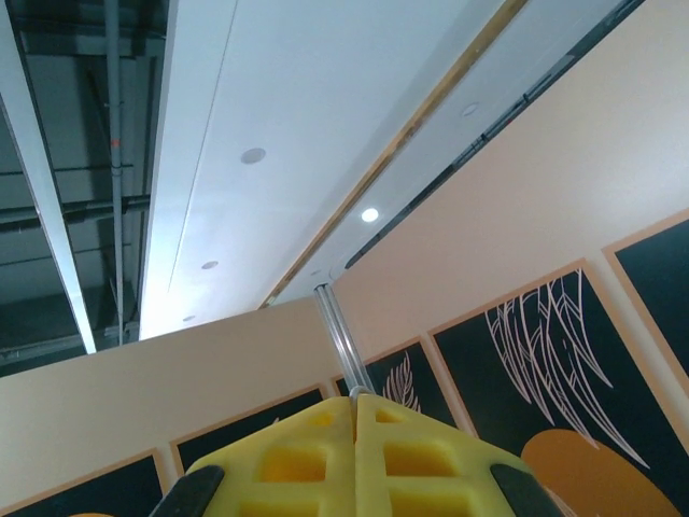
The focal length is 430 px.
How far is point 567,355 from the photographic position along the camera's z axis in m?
0.56

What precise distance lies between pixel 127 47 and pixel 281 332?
6.388ft

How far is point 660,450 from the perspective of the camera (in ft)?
1.58

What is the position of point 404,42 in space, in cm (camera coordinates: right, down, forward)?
(7.8, -28.4, 54.6)

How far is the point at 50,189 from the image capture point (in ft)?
6.10

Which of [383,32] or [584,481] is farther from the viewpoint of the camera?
[584,481]

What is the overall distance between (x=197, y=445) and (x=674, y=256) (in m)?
0.79

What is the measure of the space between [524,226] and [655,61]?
22.6 cm

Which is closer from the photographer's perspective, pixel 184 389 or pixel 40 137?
pixel 184 389

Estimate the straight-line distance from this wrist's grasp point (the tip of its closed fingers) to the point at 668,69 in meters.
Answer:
0.50

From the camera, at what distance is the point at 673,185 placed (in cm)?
42.7

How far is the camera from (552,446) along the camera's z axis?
0.60m

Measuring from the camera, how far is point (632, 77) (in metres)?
0.44

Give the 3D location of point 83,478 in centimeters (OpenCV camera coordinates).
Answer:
(-43.1, 35.7, 69.6)

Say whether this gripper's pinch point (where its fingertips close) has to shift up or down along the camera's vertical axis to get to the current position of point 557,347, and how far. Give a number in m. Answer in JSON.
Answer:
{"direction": "down", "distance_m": 0.079}

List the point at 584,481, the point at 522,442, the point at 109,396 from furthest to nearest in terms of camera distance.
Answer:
the point at 109,396, the point at 522,442, the point at 584,481

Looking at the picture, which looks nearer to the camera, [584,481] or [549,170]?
[549,170]

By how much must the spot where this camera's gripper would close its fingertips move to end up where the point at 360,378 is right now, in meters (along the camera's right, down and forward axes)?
(0.034, 0.228, 0.872)

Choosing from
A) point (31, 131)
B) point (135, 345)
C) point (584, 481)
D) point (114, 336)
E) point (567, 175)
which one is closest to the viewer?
point (567, 175)

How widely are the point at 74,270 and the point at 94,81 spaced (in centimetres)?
113.5

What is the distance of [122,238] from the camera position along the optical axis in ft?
9.22

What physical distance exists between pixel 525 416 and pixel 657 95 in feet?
1.47

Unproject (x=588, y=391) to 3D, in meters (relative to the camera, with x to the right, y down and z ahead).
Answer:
(0.313, 0.165, 0.541)

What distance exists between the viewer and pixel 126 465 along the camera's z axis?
2.396ft

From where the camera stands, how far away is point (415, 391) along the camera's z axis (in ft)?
2.75

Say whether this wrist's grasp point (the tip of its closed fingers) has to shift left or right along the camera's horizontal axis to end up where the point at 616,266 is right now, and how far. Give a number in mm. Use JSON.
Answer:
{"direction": "right", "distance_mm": 311}

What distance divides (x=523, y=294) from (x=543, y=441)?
0.22 m
